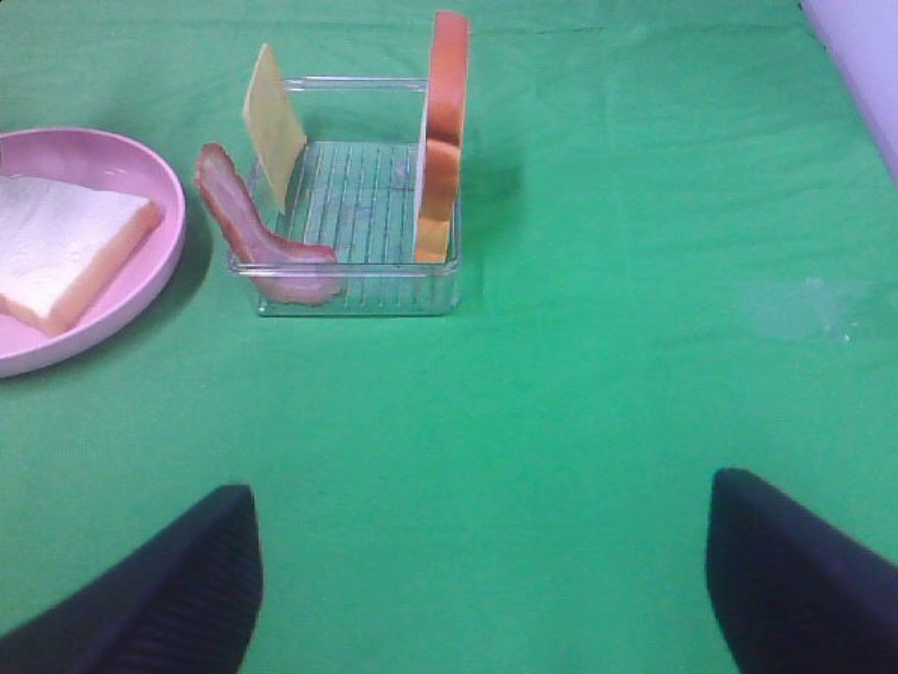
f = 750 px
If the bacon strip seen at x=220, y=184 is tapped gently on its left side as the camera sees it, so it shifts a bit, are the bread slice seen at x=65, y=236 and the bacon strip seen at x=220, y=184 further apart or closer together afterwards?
further apart
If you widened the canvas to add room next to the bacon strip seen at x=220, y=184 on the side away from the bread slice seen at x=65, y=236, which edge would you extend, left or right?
right
